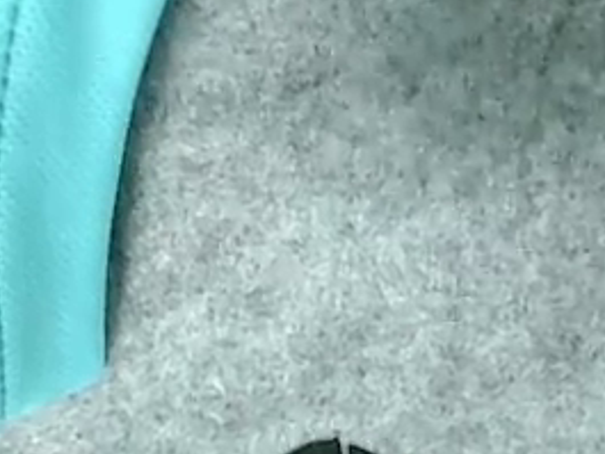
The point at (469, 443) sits 181 millimetres from the camera.
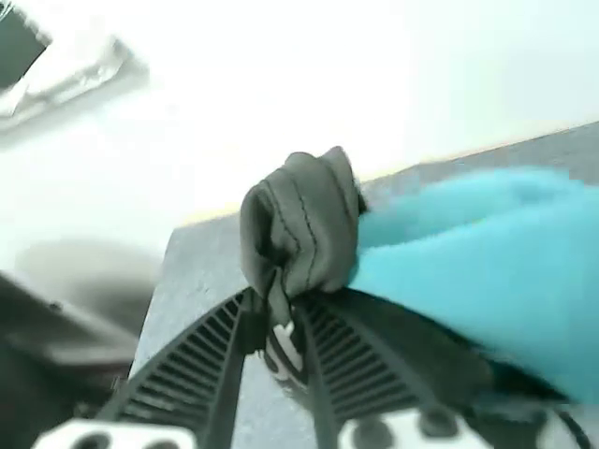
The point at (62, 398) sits 643 millimetres from the camera.
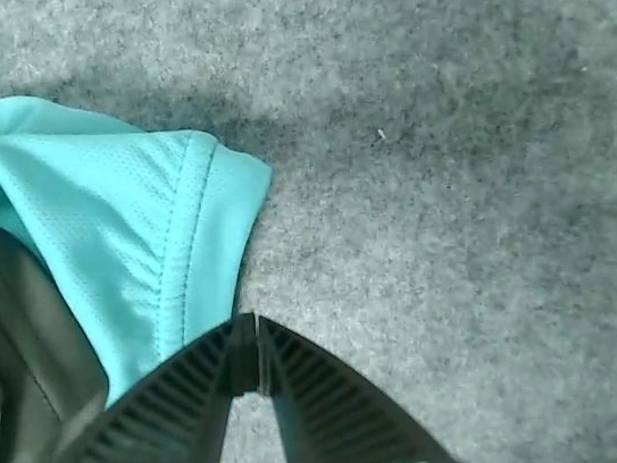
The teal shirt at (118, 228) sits 143 millimetres from the camera.
